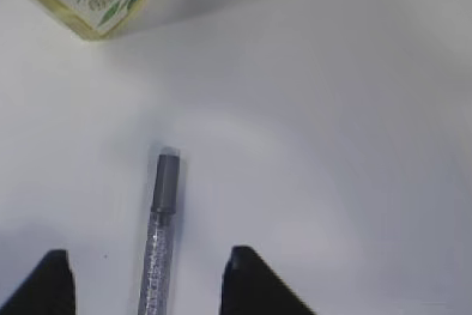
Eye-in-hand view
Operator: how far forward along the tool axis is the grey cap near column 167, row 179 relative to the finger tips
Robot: Around 18.7 centimeters forward.
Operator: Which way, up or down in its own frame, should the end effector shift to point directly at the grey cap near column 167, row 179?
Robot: It's down.
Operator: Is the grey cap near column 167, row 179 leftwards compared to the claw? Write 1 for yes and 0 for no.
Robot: 0
